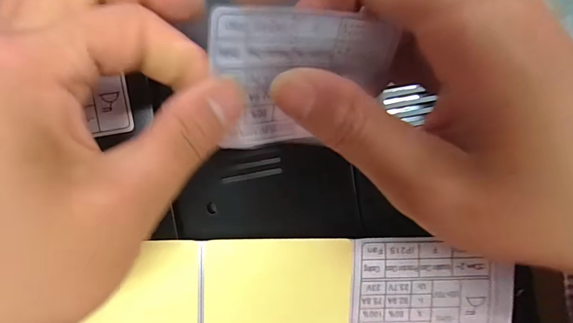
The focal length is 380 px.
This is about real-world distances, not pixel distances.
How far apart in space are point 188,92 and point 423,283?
0.484 ft

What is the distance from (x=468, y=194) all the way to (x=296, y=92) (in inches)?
2.37

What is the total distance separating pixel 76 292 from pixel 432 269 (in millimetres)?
162

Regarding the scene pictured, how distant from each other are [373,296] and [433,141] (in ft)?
0.322

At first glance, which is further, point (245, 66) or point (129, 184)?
point (245, 66)

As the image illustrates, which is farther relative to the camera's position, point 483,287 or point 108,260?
point 483,287

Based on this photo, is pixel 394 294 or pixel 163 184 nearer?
pixel 163 184

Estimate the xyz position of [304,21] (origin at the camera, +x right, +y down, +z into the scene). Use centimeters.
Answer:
(0.6, -4.9, 13.7)

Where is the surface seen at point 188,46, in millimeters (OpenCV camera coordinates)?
(-33, -38, 125)

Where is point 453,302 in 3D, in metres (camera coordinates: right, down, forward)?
(0.081, 0.069, 0.199)

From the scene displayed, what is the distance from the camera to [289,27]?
0.447 feet

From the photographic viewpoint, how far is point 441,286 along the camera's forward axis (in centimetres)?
19.7

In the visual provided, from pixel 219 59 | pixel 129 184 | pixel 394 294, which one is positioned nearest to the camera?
pixel 129 184

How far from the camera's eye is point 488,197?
11.8 centimetres

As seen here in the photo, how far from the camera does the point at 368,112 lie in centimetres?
12.8

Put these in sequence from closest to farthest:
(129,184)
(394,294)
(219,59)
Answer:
(129,184) → (219,59) → (394,294)

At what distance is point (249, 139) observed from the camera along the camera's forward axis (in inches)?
5.81

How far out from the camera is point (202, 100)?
122 mm

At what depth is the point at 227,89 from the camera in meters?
0.129

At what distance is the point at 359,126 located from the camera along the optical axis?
0.126m

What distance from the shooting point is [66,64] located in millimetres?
96

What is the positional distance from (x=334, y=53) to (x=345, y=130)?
1.45 inches

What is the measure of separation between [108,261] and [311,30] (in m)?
0.103
